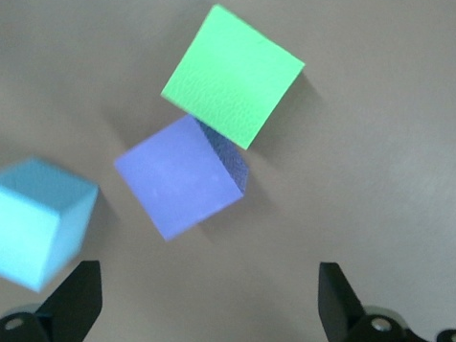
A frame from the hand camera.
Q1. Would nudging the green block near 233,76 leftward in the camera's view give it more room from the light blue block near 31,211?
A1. no

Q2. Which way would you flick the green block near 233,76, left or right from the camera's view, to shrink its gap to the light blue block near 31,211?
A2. left

